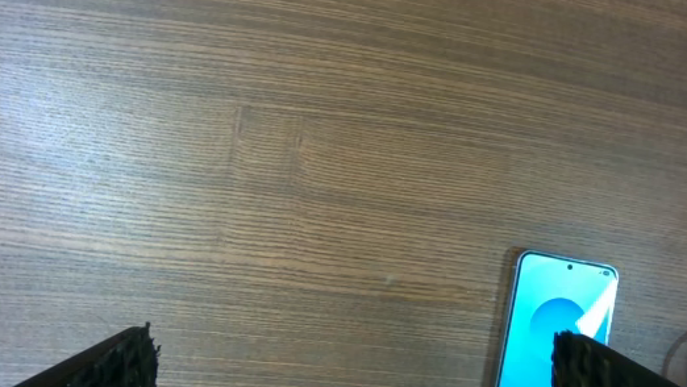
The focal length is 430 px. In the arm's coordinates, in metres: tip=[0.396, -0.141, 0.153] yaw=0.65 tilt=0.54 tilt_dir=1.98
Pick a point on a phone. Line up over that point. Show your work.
Phone: at (565, 287)
Spot straight below the gripper: (322, 275)
Error right in the image ~ 0.156 m
Error up in the image ~ -0.008 m
Image right, in the arm's axes = (cos(yaw), sin(yaw)) = (cos(0.65), sin(0.65)) = (0.796, 0.605)
Image up, in the arm's axes = (-sin(yaw), cos(yaw)) = (-0.605, 0.796)
Move = error right * image right + error up * image up = 0.156 * (0.796, 0.605) + (-0.008) * (-0.605, 0.796) = (0.129, 0.088) m
Goal = tip + move = (0.396, -0.141) + (0.129, 0.088) = (0.525, -0.053) m
Distance to move = sqrt(0.129**2 + 0.088**2) = 0.156 m
Lined up before the move (within 0.02 m)? 0.156 >= 0.02, so no
